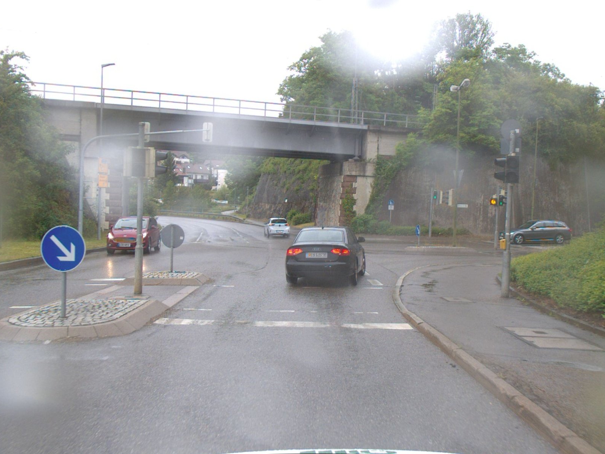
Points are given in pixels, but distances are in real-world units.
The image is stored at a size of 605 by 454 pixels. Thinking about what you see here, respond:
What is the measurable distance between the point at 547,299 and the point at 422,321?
3441 mm

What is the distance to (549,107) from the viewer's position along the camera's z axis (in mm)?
43008

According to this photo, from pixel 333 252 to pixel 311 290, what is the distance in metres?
0.98

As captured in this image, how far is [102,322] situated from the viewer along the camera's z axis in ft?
27.0

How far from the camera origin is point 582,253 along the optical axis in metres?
14.1

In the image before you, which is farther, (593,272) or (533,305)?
(533,305)

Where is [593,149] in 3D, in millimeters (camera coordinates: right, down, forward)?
(21630, -5481, 44913)

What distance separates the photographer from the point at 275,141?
156 ft

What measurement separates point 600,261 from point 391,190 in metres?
36.4

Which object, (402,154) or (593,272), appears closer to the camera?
(593,272)

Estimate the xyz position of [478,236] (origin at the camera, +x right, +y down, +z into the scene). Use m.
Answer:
(12.46, 0.61, 42.86)

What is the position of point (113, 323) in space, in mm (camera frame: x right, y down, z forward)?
(-2520, 1231, 8219)

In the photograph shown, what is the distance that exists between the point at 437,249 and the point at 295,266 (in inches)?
743

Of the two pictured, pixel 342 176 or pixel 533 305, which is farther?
pixel 342 176

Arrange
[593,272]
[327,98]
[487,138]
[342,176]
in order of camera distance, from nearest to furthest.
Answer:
[593,272] < [487,138] < [342,176] < [327,98]

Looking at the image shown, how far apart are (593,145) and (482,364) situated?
43.4 metres

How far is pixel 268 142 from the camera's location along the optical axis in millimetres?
47474

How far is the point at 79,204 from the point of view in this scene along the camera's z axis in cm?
3680

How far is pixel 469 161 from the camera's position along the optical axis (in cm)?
4440

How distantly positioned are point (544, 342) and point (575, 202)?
39.8 m

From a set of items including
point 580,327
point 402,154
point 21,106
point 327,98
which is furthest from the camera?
point 327,98

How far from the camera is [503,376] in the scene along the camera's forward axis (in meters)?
5.85

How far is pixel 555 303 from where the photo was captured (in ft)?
35.5
